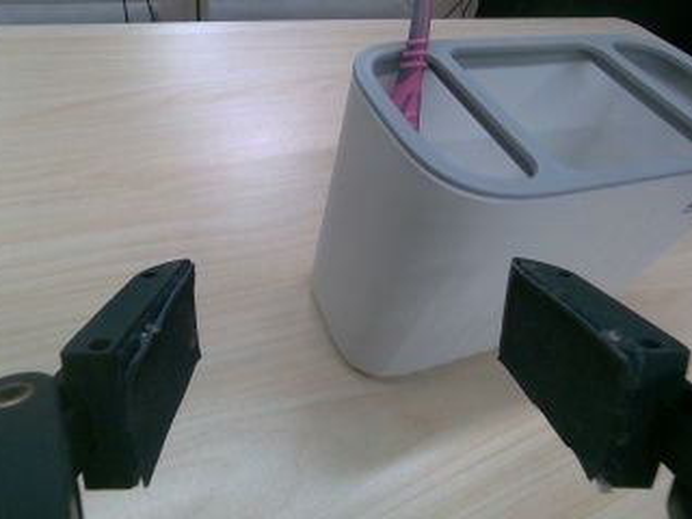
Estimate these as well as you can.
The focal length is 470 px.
Input: Range to the point at (375, 22)?
Output: 441mm from the camera.
Input: What's the depth to the point at (613, 262)?
Output: The point at (613, 262) sits about 191mm away.
Input: Give me the depth of the pink toothbrush near (411, 65).
Output: It's roughly 155mm from the lens.
